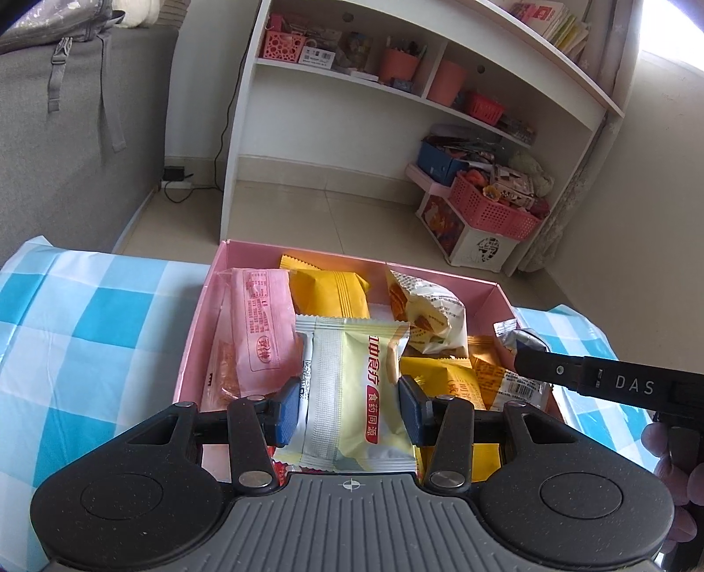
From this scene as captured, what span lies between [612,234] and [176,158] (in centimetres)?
139.4

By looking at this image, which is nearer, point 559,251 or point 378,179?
point 559,251

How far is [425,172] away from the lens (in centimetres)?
109.9

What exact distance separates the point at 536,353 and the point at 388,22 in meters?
1.032

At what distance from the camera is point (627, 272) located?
2.374 feet

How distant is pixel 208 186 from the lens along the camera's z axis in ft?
3.097

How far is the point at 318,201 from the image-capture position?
1075mm

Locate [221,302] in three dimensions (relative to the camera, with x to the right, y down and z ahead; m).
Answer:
(-0.097, -0.002, 0.229)

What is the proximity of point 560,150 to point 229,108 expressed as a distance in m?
1.061

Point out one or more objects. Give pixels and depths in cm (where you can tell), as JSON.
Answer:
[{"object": "white shelf", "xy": [395, 88], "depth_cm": 78.6}, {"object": "grey sofa", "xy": [66, 145]}, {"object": "pink box", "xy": [198, 325], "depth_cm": 17.9}, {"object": "bench", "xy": [88, 325], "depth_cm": 18.3}]

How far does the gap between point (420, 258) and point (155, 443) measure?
0.997 meters

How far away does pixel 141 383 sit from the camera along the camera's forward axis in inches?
6.85

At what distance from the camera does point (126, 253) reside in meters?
0.632

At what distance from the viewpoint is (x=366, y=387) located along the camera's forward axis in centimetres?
14.4

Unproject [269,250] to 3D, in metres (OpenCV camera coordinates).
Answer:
(-0.064, -0.042, 0.242)

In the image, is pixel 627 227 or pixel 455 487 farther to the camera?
pixel 627 227

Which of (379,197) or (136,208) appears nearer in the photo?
(136,208)

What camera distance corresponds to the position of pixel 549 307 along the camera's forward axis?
102.0 centimetres
